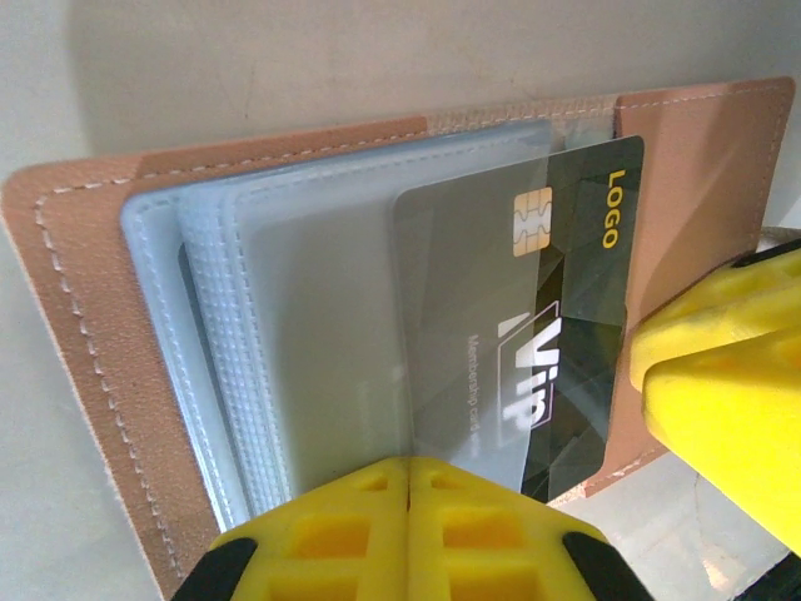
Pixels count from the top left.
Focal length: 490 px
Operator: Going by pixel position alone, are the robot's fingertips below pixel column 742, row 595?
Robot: no
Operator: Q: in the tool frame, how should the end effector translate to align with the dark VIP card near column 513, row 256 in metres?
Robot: right by 0.017 / up by 0.043
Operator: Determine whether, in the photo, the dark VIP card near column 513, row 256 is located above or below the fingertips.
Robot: above
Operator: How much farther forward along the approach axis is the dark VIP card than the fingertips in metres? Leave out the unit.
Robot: 0.009
